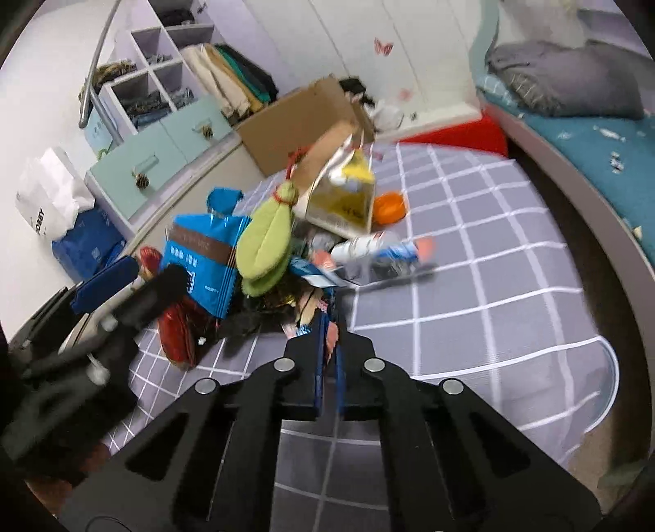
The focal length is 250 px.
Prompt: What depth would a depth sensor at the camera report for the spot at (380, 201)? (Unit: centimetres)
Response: 20.2 cm

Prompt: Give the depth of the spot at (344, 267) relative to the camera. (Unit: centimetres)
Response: 16.5 cm

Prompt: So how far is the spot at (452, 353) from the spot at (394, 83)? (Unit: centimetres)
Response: 164.9 cm

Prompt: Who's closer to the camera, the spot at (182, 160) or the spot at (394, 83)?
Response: The spot at (182, 160)

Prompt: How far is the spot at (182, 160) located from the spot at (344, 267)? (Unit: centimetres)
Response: 98.8 cm

